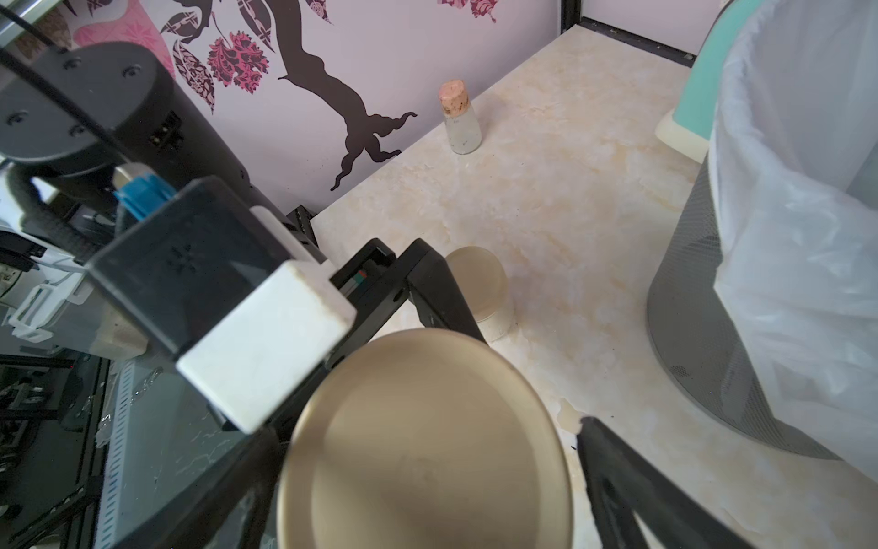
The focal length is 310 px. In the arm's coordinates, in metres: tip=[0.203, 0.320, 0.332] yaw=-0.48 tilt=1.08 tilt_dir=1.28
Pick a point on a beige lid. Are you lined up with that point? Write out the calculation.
Beige lid: pixel (425, 456)
Going straight down, the gripper lands at: (430, 439)
Error right in the image ≈ -0.001 m
Error up in the image ≈ -0.004 m
Image right, in the arm's axes = (cos(yaw), sin(yaw)) = (cos(-0.48), sin(-0.48)) = (0.887, -0.462)
Image up, in the arm's axes = (-sin(yaw), cos(yaw)) = (0.462, 0.887)
Move = error right × image right + error up × image up = -0.001 × (0.887, -0.462) + (-0.004) × (0.462, 0.887) = (-0.003, -0.003) m
New position = tip + move = (0.203, 0.320) + (-0.003, -0.003) = (0.200, 0.317) m
Length of the move = √((-0.003)² + (-0.003)²) = 0.004 m
Lined up (within 0.02 m)? 0.004 < 0.02, so yes
